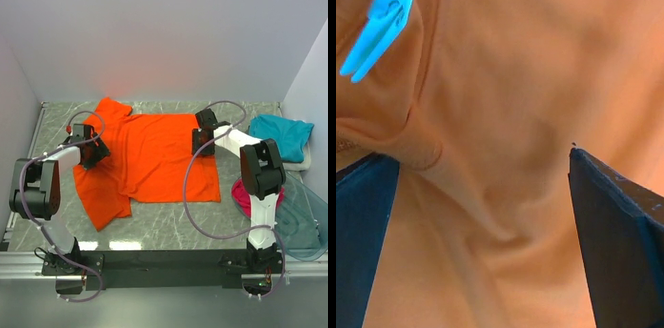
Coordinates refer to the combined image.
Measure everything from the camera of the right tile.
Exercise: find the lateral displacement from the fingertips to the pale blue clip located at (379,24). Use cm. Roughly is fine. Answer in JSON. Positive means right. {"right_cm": -3}
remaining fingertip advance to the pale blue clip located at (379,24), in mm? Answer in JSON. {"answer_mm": 15}
